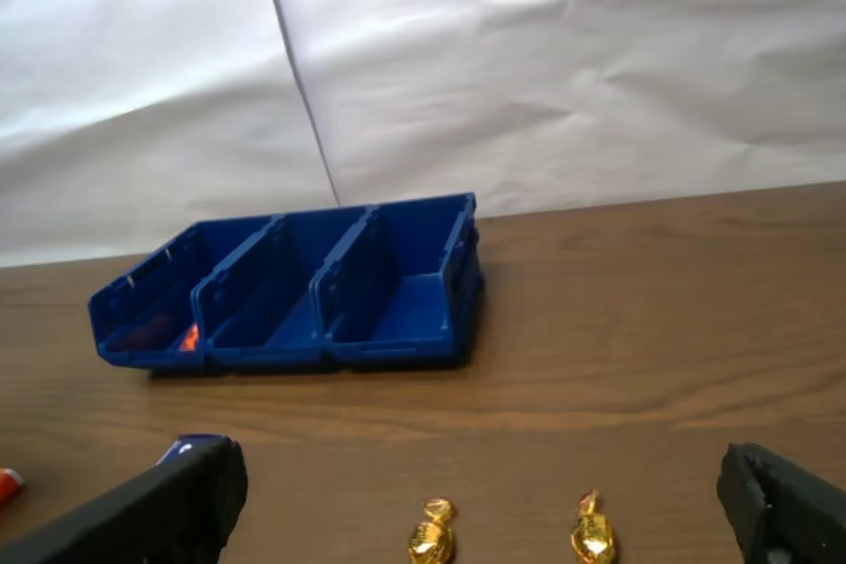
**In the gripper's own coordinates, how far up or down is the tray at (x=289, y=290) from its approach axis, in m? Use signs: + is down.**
0.161

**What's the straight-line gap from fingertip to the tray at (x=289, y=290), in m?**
0.434

